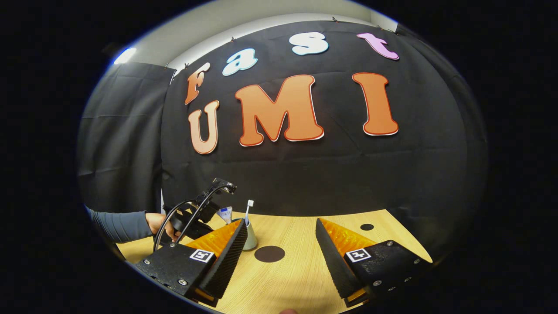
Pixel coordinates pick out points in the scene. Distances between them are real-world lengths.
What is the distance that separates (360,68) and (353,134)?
12.79 inches

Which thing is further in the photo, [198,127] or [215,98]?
[198,127]

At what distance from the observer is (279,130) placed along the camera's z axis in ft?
1.696

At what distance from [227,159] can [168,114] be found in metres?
0.713

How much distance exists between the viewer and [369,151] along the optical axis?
1.376ft

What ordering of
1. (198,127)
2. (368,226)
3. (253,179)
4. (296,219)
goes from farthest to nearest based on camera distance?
(198,127), (253,179), (296,219), (368,226)

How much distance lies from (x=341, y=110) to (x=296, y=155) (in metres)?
0.252

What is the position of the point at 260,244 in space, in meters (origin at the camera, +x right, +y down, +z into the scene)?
(-0.066, 0.300, 0.366)

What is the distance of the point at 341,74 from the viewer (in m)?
0.398

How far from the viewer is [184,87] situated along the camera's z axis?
714 millimetres

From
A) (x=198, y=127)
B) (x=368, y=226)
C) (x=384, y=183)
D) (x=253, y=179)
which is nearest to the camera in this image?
(x=368, y=226)

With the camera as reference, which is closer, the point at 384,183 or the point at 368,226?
the point at 368,226

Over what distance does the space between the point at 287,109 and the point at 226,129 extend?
12.06 inches

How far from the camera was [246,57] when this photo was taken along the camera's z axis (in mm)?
529

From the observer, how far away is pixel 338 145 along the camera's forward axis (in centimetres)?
45.4

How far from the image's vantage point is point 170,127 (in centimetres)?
73.7

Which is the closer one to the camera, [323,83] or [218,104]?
[323,83]

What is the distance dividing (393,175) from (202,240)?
58.5 centimetres

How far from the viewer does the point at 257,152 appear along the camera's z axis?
0.569m

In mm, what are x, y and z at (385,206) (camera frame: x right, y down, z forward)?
(432, 210, 429)

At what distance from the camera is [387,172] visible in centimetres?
40.7

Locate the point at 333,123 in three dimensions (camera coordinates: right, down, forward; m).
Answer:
(0.185, -0.151, 0.446)

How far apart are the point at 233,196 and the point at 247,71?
28.11 inches
